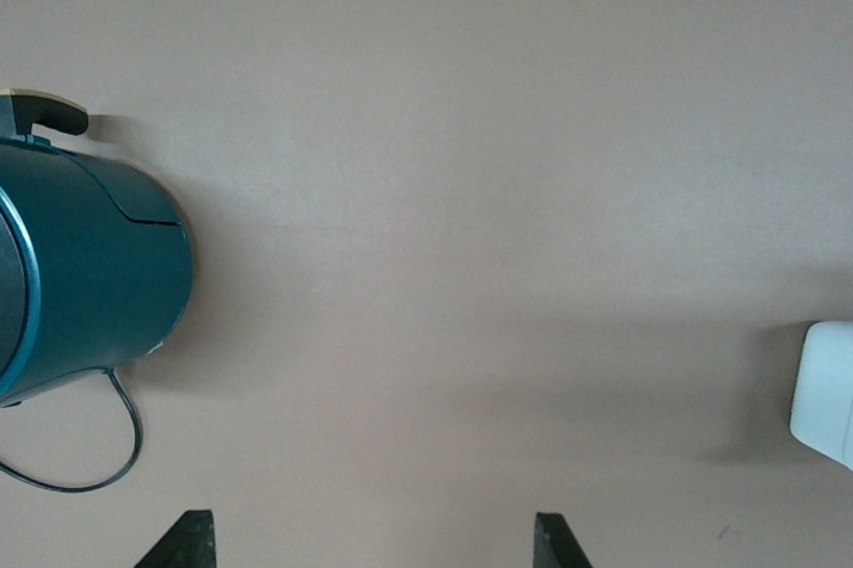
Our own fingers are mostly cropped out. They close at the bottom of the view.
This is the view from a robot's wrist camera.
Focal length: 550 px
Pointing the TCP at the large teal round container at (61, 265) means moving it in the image up.
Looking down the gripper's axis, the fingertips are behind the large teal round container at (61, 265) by 23.9 cm.
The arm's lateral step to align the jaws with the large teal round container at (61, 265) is 24.4 cm to the left.
